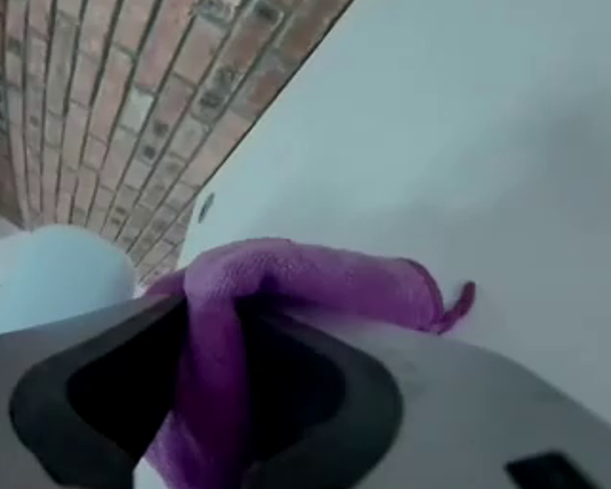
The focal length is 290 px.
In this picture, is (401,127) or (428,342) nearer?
(428,342)

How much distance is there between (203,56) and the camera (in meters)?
0.358

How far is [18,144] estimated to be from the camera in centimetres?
48.1

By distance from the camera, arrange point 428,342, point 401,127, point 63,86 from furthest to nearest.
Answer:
point 63,86
point 401,127
point 428,342

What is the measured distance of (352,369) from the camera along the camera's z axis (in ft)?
0.241

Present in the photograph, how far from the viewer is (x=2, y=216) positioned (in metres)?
0.818

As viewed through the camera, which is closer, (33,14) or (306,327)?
(306,327)

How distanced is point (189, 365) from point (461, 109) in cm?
20.7

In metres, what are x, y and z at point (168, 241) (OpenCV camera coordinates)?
(-0.417, 0.008, 0.842)

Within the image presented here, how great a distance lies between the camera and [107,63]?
1.124 feet

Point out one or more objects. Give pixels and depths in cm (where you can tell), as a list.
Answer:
- fan (48,276)
- cloth (325,279): 10.8 cm

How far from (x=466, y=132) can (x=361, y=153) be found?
0.308 feet

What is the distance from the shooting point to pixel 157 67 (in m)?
0.364

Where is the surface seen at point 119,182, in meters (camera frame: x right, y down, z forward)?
(-0.462, -0.136, 0.611)

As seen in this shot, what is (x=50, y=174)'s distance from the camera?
0.587m

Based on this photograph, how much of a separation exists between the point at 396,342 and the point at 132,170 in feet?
2.215

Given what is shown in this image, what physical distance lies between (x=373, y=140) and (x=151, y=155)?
0.498 m

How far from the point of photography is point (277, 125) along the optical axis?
40.3cm
